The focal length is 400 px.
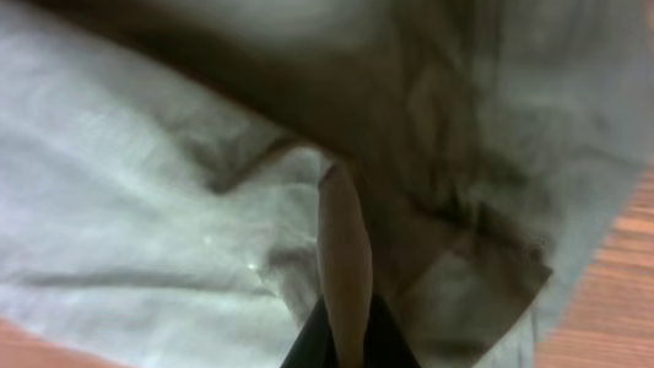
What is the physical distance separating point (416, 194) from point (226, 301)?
129 mm

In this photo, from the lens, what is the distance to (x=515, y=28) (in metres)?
0.113

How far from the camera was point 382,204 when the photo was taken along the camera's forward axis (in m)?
0.159

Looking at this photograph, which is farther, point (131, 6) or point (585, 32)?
point (131, 6)

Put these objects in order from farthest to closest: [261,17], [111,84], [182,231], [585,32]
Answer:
[182,231] > [111,84] > [261,17] > [585,32]

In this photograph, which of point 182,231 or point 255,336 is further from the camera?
point 255,336

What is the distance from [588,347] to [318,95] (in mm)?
186

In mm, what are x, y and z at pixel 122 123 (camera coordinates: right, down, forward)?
(-83, -25, 166)

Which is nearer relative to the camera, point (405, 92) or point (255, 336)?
point (405, 92)

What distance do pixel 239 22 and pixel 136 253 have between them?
0.141 meters

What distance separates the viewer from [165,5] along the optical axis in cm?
13.7

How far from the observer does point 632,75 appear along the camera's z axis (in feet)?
0.368

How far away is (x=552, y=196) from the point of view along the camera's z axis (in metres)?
0.142

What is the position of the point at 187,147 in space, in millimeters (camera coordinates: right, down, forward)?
(-57, -15, 165)

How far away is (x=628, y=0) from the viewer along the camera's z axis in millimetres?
101

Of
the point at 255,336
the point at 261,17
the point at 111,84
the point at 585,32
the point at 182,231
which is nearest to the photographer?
the point at 585,32

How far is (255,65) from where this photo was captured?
14.3 centimetres

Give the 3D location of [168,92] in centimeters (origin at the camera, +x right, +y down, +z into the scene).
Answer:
(-6.0, -3.5, 15.4)

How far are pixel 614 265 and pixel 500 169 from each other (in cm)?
7.2

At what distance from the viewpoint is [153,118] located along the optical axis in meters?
0.161

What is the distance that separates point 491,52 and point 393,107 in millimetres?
36

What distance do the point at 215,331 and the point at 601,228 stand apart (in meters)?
0.208

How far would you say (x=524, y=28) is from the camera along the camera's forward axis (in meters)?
0.112
